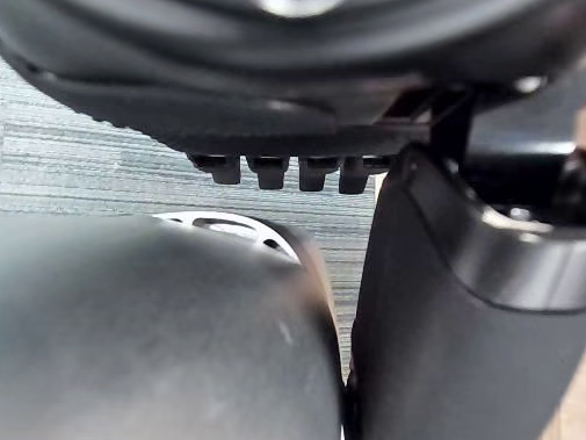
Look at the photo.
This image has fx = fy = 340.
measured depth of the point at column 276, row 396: 6.3 centimeters
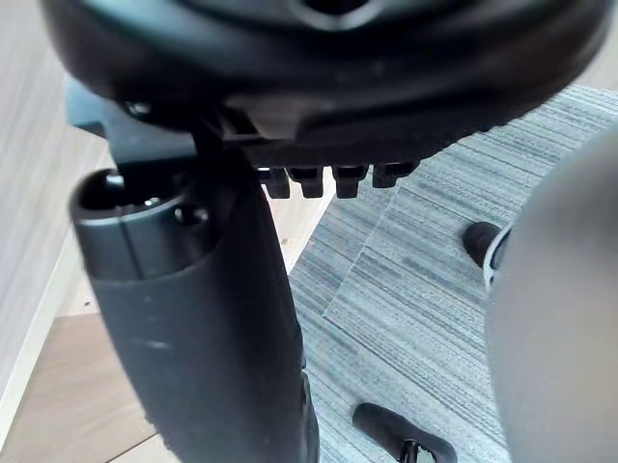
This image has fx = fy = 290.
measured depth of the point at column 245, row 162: 6.6 centimeters
